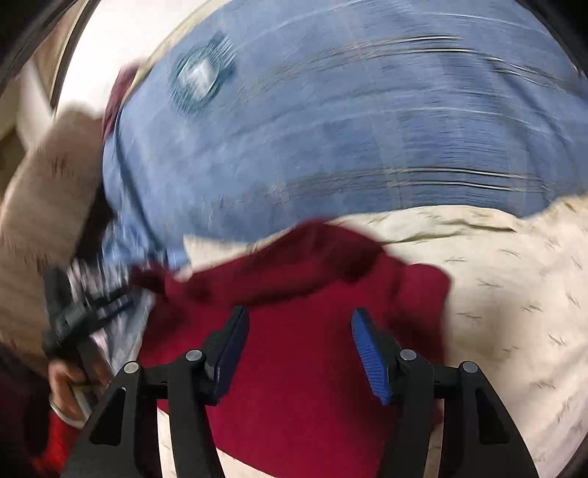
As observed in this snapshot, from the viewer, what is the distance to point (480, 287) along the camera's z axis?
154mm

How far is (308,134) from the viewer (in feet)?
0.797

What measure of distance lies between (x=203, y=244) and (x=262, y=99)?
0.265 metres

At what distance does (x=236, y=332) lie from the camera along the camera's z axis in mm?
94

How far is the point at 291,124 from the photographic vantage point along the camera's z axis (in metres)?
0.245

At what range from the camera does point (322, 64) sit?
0.191 m

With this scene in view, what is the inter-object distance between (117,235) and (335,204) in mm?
584

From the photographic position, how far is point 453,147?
0.176 m

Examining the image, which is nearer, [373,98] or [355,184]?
[373,98]

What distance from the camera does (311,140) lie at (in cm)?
24.6

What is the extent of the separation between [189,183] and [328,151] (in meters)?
0.255

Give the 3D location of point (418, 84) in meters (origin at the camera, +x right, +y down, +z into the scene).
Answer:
(0.125, -0.172, 0.160)

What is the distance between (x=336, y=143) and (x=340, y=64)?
3.83 inches

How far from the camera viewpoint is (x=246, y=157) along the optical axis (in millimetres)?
293

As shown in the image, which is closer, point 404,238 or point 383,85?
point 383,85

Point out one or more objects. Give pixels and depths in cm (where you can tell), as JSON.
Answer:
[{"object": "cream pillow", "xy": [515, 294]}, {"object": "beige striped cushion", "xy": [44, 206]}, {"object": "blue duvet", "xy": [368, 129], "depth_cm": 21.2}]

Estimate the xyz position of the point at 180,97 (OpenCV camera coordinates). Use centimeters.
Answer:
(-19.7, -25.9, 27.8)
